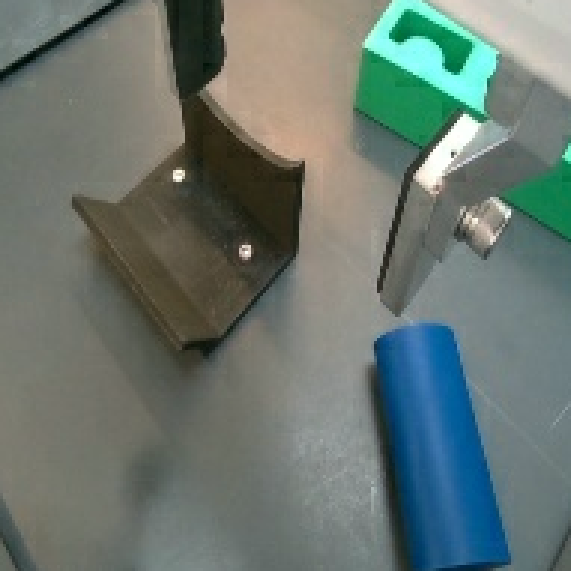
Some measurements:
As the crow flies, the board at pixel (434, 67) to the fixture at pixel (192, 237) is 21 centimeters.
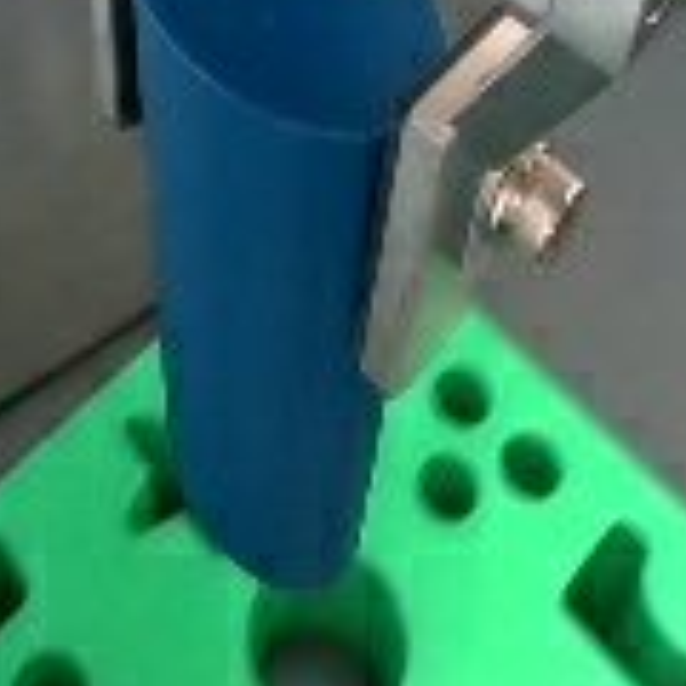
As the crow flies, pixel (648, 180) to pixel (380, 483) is 24 centimeters.
